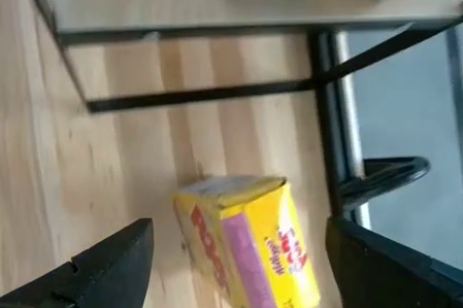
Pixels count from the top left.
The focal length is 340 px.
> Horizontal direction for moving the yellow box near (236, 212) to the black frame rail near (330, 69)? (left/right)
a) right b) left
a)
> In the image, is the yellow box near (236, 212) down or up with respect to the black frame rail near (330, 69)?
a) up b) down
b)
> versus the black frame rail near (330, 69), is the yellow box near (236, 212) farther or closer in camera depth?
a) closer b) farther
a)
